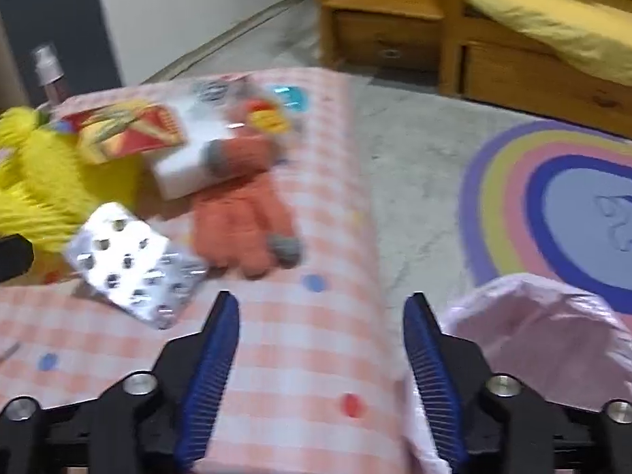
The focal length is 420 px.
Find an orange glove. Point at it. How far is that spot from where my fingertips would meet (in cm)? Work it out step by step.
Where the fingertips would meet: at (324, 316), depth ≈ 12.9 cm
Orange glove: at (241, 218), depth ≈ 29.4 cm
Ahead = object depth − fingertip depth = 29.4 − 12.9 = 16.5 cm
Right of the fingertips ≈ -5.8 cm
Down from the fingertips ≈ -2.4 cm
Total distance = √(ahead² + right² + down²) = √(16.5² + (-5.8)² + (-2.4)²) = 17.7 cm
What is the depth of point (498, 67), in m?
1.186
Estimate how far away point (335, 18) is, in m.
1.422
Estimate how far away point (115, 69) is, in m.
1.317
